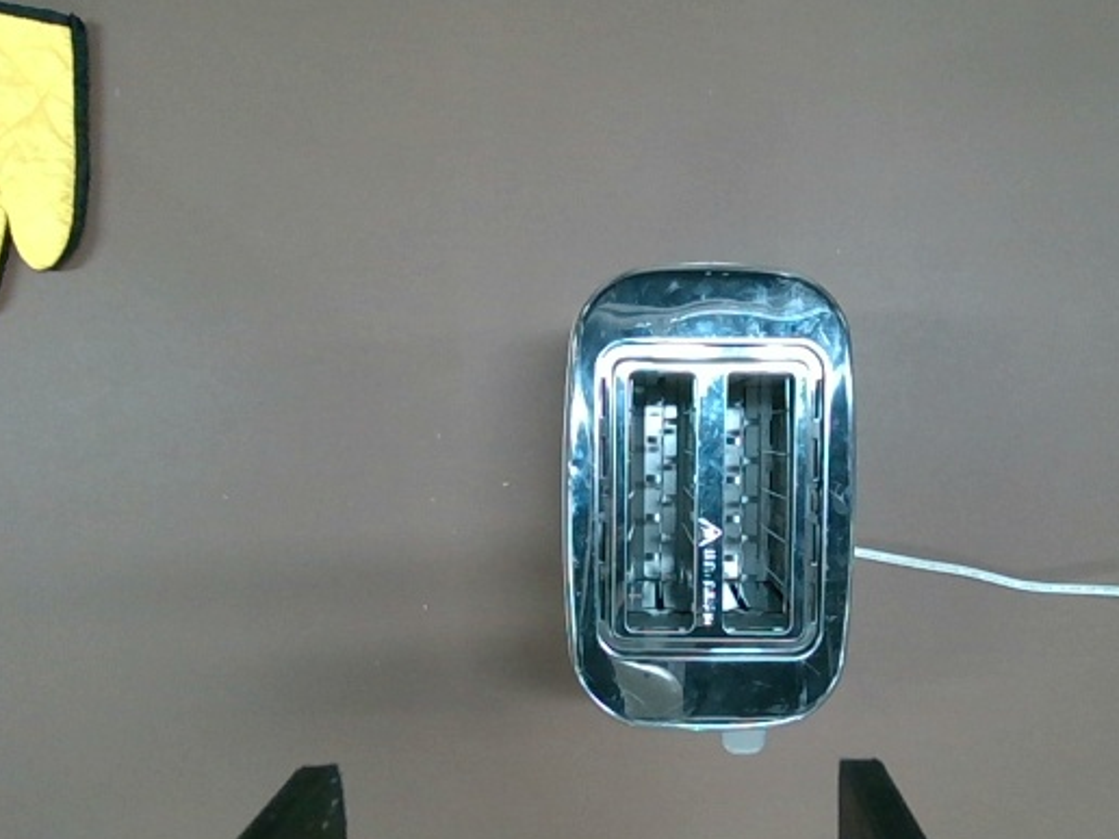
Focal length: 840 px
will need to grip the toaster at (708, 501), how wide is it
About 152 mm, judging by the image.

Give an estimate of the overall length of the toaster at (708, 501).
Somewhere around 249 mm.

What is the depth value of the toaster at (708, 501)?
Approximately 445 mm.

